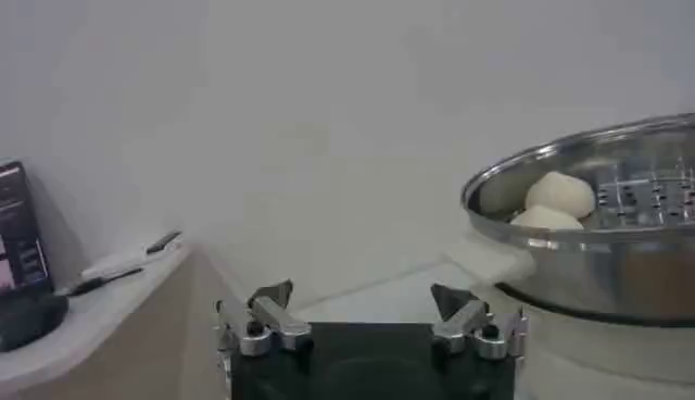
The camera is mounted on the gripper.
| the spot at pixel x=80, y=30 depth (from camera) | 0.646 m. |
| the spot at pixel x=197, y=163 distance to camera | 0.694 m. |
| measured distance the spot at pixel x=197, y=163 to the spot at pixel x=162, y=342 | 0.408 m. |
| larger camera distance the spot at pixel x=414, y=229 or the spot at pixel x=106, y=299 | The spot at pixel x=414, y=229. |
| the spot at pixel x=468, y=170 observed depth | 0.680 m. |
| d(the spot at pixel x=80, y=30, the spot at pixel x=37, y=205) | 0.355 m. |
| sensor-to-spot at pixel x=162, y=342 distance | 0.778 m. |
